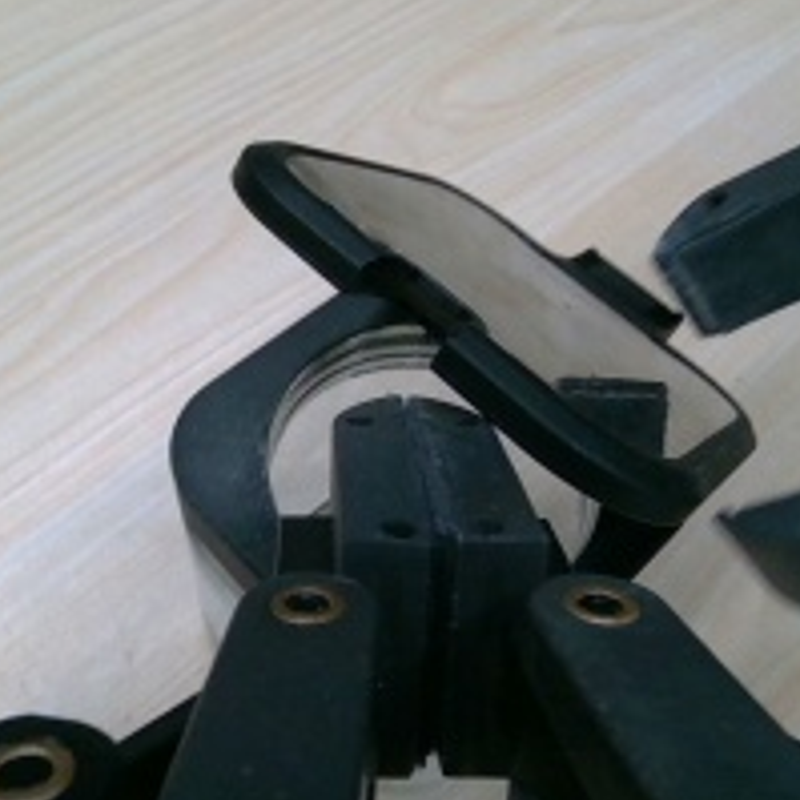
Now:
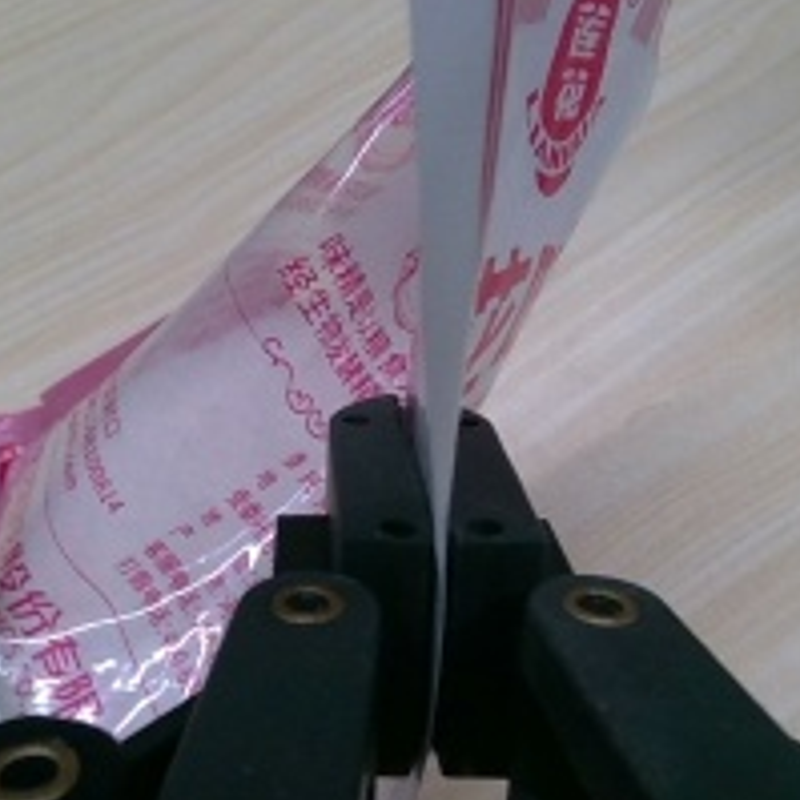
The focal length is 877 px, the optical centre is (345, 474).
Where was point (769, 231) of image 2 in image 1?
[25, 560]
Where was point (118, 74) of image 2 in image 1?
out of view
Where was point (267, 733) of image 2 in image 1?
on the gripper
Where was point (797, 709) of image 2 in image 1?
out of view
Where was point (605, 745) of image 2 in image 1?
on the gripper
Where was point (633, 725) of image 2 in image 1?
on the gripper
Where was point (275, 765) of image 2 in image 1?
on the gripper
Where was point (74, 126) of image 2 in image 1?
out of view
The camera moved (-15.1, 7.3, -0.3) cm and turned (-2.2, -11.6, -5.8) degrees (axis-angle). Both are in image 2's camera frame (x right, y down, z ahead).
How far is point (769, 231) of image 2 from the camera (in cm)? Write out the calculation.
Same point in image 1: (25, 560)
Lens distortion: small
Without the rotation = (25, 560) rotated by (2.2, 11.6, 5.8) degrees = (210, 500)
Parallax in x = 210 - 769 = -559 px
Pixels from centre = 210 - 345 = -135 px
Depth = (focal length * move right - pixels from centre * move ahead) / parallax = (877 * (-15.1) - (-135) * (-0.3)) / (-559) = (-13242.7 - 40.5) / (-559) = -13283.2 / (-559) = 23.8 cm
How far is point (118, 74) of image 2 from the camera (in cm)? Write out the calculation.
Same point in image 1: out of view, so can't triangulate
Depth by eye ≈ 28.1 cm
